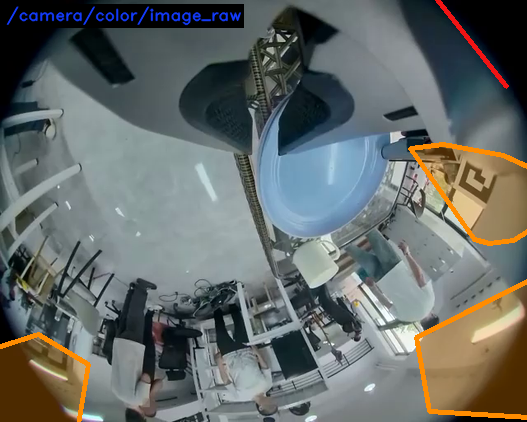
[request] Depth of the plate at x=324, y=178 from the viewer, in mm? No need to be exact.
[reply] The distance between the camera and the plate at x=324, y=178 comes out to 157 millimeters.
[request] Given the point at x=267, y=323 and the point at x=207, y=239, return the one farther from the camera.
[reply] Comparing the point at x=267, y=323 with the point at x=207, y=239, the object at greater depth is the point at x=267, y=323.
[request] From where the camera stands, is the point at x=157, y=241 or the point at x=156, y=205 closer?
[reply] Checking the point at x=157, y=241 against the point at x=156, y=205, the one with less depth is the point at x=156, y=205.
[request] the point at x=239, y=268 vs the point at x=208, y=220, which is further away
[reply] Of the point at x=239, y=268 and the point at x=208, y=220, the more distant from the viewpoint is the point at x=239, y=268.
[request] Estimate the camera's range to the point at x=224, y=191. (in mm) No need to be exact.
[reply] The point at x=224, y=191 lies at roughly 884 millimeters from the camera.
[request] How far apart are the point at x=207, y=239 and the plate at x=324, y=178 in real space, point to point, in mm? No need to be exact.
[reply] A string stretched from the point at x=207, y=239 to the plate at x=324, y=178 would measure 1095 millimeters.
